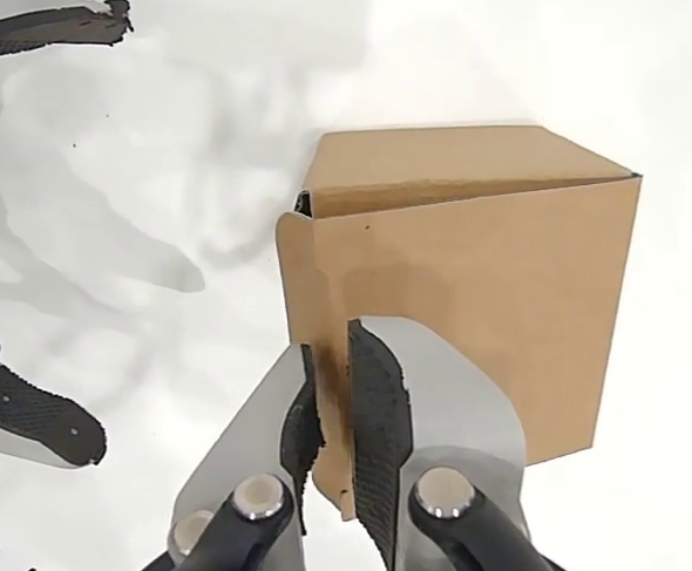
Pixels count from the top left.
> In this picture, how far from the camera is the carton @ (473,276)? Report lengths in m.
About 0.13 m from the camera.
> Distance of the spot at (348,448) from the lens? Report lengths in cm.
The spot at (348,448) sits about 14 cm away.
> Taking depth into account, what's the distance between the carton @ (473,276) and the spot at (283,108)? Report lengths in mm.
Around 111 mm, point to point.
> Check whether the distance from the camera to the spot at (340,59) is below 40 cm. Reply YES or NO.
YES.
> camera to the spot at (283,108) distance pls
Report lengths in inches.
Depth: 8 in.
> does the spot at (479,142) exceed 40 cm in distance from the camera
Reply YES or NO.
NO.
